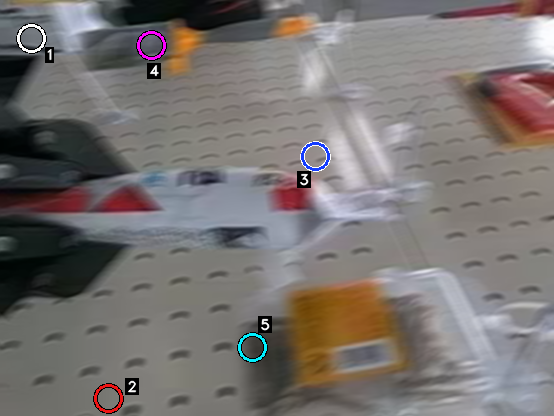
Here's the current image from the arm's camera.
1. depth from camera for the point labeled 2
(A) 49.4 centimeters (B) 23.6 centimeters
B
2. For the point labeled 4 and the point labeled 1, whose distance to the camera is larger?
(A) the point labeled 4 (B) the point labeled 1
B
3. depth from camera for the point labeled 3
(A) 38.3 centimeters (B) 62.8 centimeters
A
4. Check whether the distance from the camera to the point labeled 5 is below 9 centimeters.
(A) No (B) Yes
A
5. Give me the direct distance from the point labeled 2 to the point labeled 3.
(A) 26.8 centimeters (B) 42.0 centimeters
A
